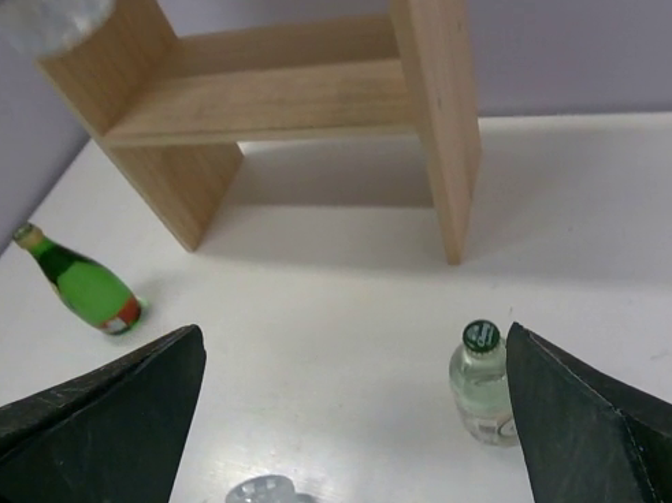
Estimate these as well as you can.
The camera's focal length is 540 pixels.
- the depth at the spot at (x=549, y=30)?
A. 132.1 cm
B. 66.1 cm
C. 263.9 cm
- B
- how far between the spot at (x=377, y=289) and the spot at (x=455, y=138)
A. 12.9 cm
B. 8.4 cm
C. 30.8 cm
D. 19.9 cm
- D
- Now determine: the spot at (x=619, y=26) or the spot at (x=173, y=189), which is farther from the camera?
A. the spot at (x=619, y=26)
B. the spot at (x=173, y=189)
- B
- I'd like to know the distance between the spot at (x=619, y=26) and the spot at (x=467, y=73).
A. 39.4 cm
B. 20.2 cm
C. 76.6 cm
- B
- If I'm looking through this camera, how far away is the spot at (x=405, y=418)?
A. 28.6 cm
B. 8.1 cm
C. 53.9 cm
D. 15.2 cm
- C
